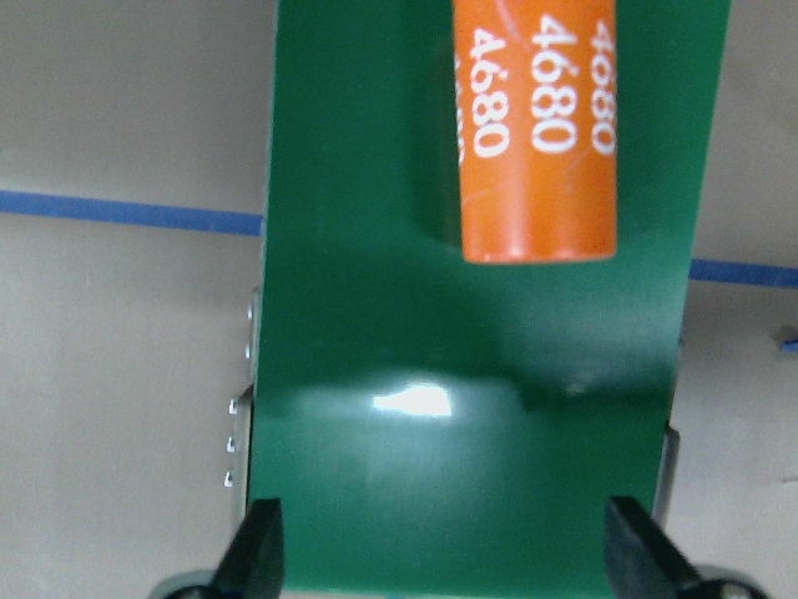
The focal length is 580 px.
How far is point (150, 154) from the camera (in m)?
0.264
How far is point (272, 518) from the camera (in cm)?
13.6
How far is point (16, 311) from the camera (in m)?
0.271
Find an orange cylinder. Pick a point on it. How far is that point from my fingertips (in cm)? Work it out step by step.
Where the fingertips would meet: pixel (446, 509), depth ≈ 16.0 cm
Orange cylinder: pixel (533, 59), depth ≈ 16.1 cm
Ahead = object depth − fingertip depth = 16.1 − 16.0 = 0.1 cm
Right of the fingertips ≈ 2.4 cm
Down from the fingertips ≈ -12.5 cm
Straight-line distance = √(ahead² + right² + down²) = √(0.1² + 2.4² + (-12.5)²) = 12.7 cm
